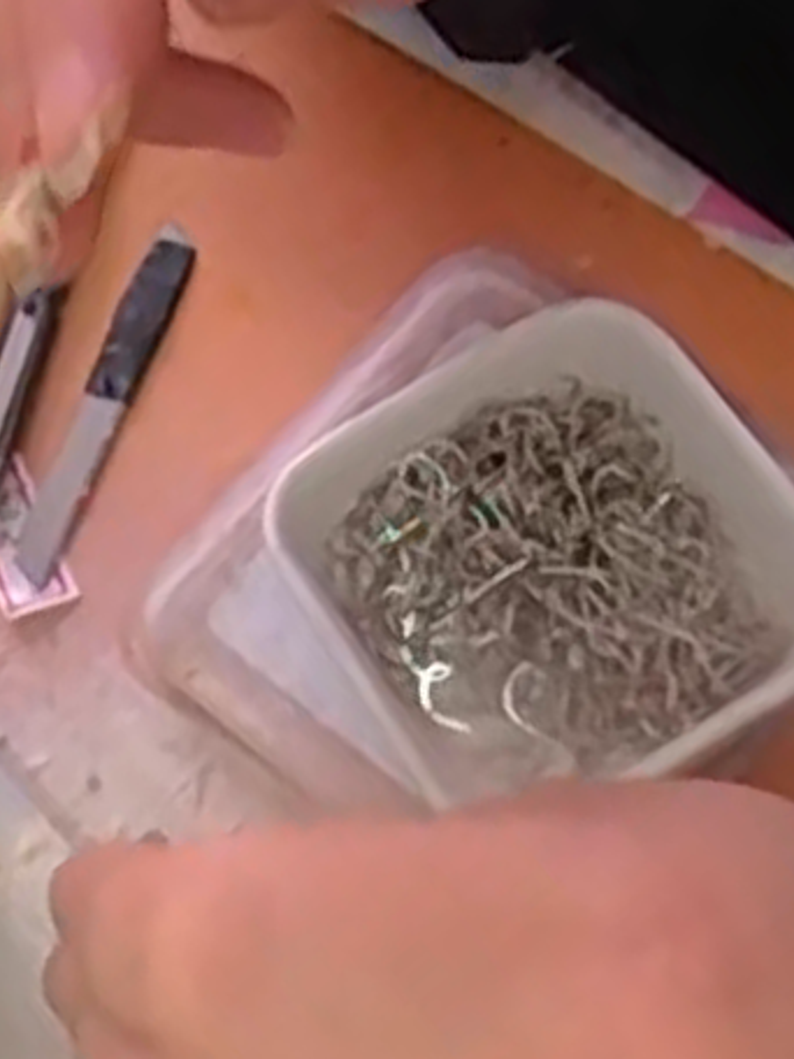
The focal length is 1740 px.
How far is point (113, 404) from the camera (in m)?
0.34
